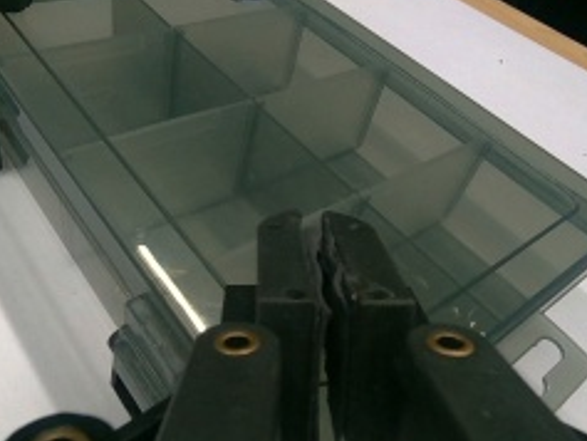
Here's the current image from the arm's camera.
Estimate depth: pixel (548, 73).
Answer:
roughly 13.2 inches
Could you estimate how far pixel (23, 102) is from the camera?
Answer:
roughly 5.5 inches
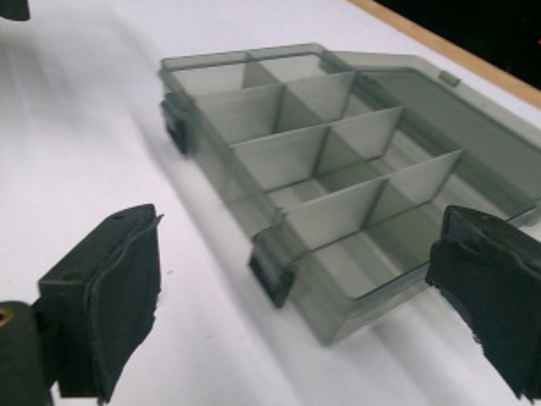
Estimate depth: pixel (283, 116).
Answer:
roughly 10.1 inches
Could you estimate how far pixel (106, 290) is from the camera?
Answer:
roughly 2.5 inches
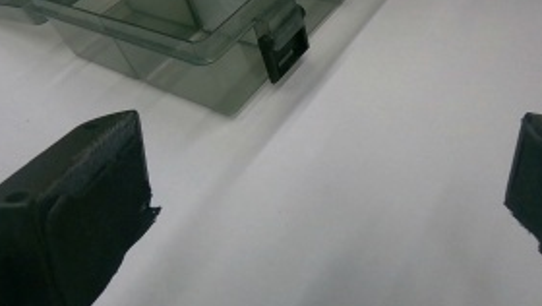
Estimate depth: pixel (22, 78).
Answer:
roughly 9.9 inches
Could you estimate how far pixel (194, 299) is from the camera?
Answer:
roughly 5.5 inches
